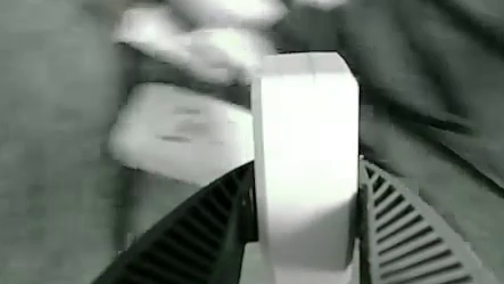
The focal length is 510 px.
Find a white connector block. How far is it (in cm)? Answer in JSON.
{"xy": [304, 92], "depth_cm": 10.6}
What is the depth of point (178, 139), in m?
0.191
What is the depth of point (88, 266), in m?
0.245
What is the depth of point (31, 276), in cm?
25.0
